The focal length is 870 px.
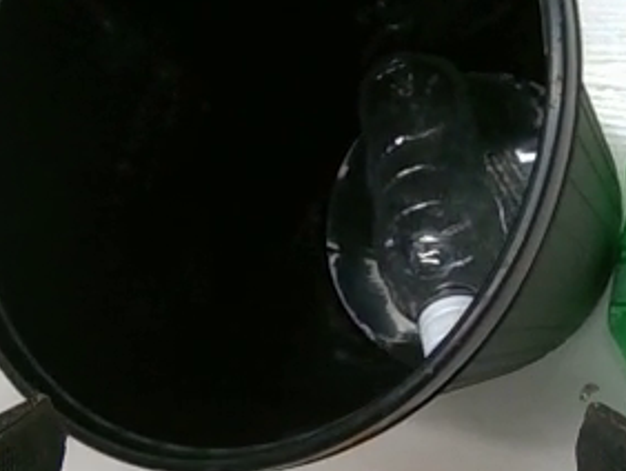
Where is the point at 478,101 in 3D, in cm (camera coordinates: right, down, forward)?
(8.8, -7.0, 46.5)

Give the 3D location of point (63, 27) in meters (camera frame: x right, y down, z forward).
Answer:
(-0.101, -0.083, 0.366)

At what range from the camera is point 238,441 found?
0.906 feet

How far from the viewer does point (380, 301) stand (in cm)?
52.1

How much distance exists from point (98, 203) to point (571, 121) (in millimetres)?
227

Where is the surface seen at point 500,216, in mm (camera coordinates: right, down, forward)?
(91, -9, 421)

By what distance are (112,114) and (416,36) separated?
164 mm

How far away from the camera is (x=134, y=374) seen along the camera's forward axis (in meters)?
0.34

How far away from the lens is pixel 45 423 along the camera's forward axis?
14.3 centimetres

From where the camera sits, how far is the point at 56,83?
1.212 feet

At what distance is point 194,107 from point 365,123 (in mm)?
95

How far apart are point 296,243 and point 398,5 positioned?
156 millimetres

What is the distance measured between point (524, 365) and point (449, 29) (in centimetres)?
18.4

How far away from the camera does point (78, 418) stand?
293 mm

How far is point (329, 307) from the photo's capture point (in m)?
0.53

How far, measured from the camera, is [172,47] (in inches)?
16.17

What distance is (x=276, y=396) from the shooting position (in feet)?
1.22

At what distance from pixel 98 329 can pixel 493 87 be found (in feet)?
0.82
